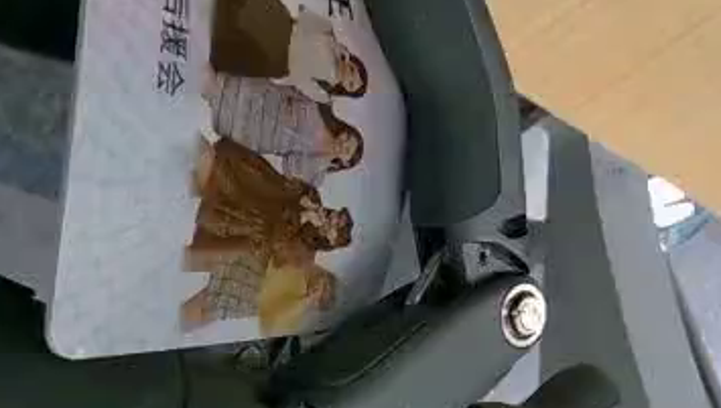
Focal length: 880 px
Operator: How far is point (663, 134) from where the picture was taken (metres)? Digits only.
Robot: 0.277
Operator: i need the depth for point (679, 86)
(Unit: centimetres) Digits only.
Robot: 25.6
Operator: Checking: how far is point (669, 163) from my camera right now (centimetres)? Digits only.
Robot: 29.2
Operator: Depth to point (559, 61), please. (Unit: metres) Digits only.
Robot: 0.240
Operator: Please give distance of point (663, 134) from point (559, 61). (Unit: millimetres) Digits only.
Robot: 59
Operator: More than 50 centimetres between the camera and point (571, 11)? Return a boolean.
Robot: false
